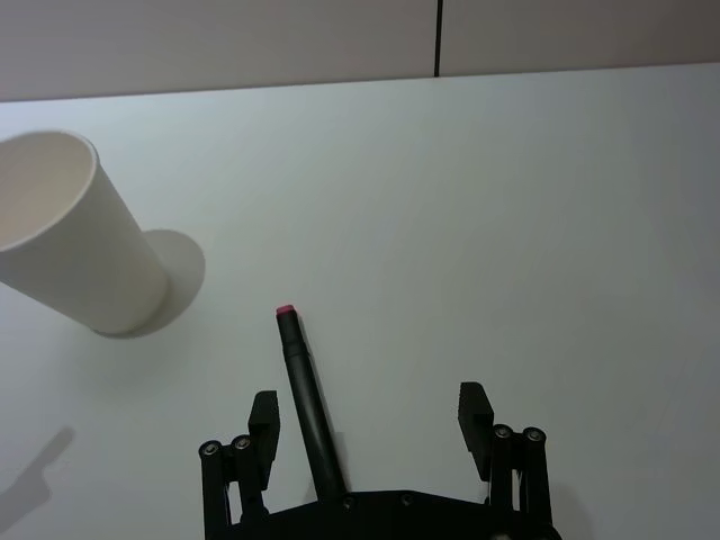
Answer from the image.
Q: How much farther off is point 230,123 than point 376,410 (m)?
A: ~0.154m
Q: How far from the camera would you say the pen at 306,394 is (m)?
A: ~0.256m
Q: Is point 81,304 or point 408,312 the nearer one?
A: point 81,304
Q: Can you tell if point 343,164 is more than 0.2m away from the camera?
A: yes
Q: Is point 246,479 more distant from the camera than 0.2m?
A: no
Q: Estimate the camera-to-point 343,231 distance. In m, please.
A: ~0.340m
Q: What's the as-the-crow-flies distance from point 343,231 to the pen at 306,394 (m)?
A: ~0.134m
